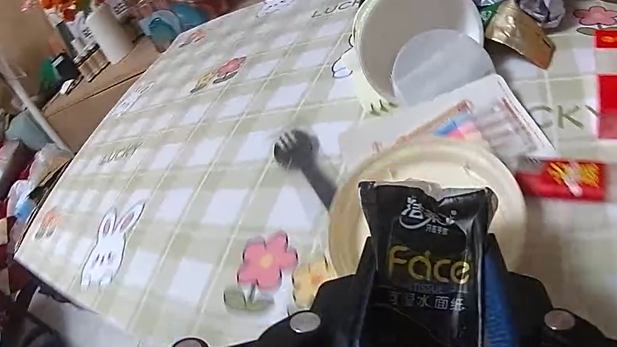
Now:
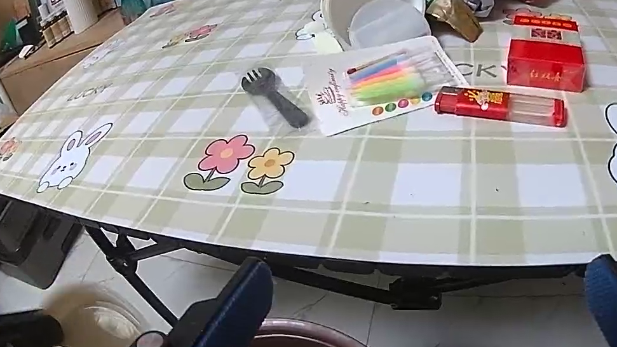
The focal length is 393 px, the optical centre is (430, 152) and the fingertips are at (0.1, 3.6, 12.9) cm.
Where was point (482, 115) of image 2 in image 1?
[572, 200]
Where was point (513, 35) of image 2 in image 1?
[599, 65]
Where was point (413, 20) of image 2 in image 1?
[469, 57]
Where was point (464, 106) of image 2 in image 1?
[549, 190]
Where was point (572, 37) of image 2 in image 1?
out of view
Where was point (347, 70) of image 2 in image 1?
[396, 141]
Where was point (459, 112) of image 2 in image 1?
[543, 197]
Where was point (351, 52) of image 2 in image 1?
[397, 111]
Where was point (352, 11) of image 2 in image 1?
[393, 52]
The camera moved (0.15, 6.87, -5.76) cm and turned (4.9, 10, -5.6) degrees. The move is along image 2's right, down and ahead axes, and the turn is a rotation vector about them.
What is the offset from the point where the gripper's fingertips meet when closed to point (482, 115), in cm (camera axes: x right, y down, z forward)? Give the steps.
In image 1: (572, 200)
Lens distortion: small
Without the rotation = (572, 200) rotated by (-4.9, -10, 5.6) degrees = (493, 242)
Disparity in y = 242 - 115 = 127 px
Pixels from centre = 242 - 152 = 90 px
Depth = (focal length × move down - pixels from centre × move ahead) / disparity = (393 × 6.87 - 90 × (-5.76)) / 127 = (2699.91 - (-518.4)) / 127 = 3218.31 / 127 = 25.3 cm
Right of the camera = (x - centre x) × depth / focal length = (482 - 430) × 25.3 / 393 = 3.3 cm
Down from the camera = (y - centre y) × depth / focal length = (115 - 152) × 25.3 / 393 = -2.4 cm
Offset = (right, down, depth) - fingertips = (3.3, -2.4, 25.3) - (0.1, 3.6, 12.9) = (3.2, -6.0, 12.4) cm
Between the fingers? no
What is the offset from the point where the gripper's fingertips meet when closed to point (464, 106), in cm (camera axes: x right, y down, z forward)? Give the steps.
In image 1: (549, 190)
Lens distortion: small
Without the rotation = (549, 190) rotated by (-4.9, -10, 5.6) degrees = (473, 230)
Disparity in y = 230 - 106 = 124 px
Pixels from centre = 230 - 152 = 78 px
Depth = (focal length × move down - pixels from centre × move ahead) / disparity = (393 × 6.87 - 78 × (-5.76)) / 124 = (2699.91 - (-449.28)) / 124 = 3149.19 / 124 = 25.4 cm
Right of the camera = (x - centre x) × depth / focal length = (464 - 430) × 25.4 / 393 = 2.2 cm
Down from the camera = (y - centre y) × depth / focal length = (106 - 152) × 25.4 / 393 = -3.0 cm
Offset = (right, down, depth) - fingertips = (2.2, -3.0, 25.4) - (0.1, 3.6, 12.9) = (2.1, -6.6, 12.5) cm
Between the fingers? no
